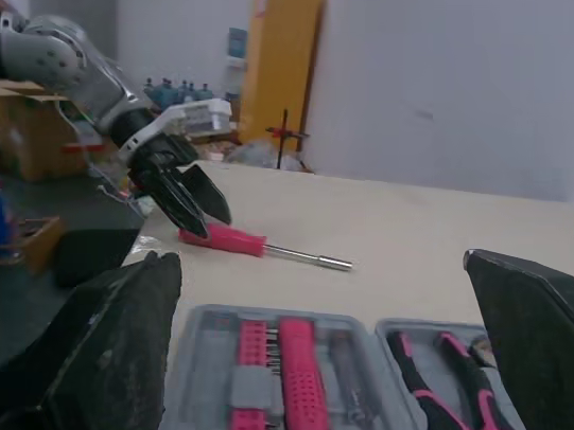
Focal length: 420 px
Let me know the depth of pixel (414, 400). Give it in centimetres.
Depth: 23.0cm.
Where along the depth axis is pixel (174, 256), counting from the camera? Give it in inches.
4.1in from the camera.
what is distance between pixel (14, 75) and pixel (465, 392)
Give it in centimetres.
Roughly 42.9cm.
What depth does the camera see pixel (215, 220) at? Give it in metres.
That's 0.442m.
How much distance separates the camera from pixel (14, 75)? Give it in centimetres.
Around 36.6cm.
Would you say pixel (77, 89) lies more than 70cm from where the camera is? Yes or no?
no
